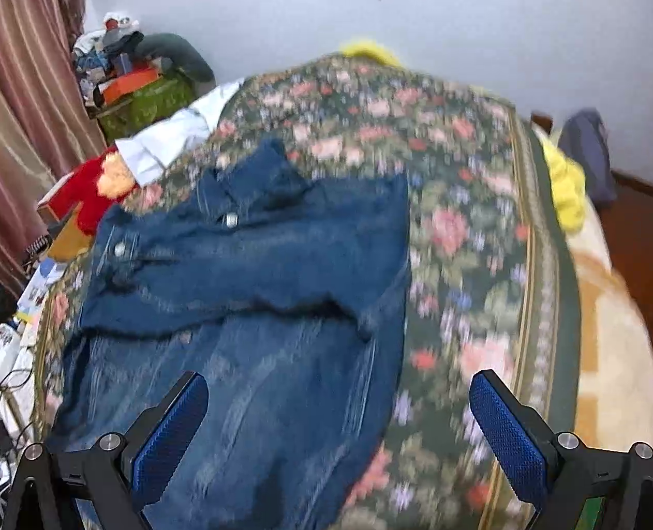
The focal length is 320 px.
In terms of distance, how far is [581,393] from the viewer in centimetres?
19.0

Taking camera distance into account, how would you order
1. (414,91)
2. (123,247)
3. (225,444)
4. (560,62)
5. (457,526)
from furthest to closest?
(560,62) → (414,91) → (123,247) → (225,444) → (457,526)

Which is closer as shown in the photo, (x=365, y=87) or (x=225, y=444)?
(x=225, y=444)

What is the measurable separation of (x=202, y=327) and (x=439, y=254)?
0.913ft

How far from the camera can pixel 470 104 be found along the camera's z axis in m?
0.55

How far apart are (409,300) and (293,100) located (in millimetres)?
603

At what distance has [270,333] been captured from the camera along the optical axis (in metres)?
0.29

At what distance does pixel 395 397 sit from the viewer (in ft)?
0.71

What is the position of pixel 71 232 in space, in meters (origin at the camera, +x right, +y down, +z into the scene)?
(-0.704, -0.099, 0.666)

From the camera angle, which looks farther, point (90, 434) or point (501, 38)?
point (501, 38)

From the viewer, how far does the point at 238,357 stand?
0.28m

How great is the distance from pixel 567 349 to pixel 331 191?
13.07 inches

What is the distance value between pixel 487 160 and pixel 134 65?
1.68 meters

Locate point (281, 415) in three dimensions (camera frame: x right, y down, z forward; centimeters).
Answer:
(-3.4, 11.0, 21.3)

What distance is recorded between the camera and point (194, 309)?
37.2cm

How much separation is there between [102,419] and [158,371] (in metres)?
0.11

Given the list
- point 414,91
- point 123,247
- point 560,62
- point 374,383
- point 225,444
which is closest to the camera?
point 225,444

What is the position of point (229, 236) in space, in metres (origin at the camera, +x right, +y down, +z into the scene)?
(-0.137, -0.042, 0.438)

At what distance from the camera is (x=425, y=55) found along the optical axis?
119.7 cm

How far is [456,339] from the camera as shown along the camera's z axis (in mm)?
260

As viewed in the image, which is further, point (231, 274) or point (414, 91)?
point (414, 91)

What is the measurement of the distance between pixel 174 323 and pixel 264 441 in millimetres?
242

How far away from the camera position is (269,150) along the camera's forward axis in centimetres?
45.3
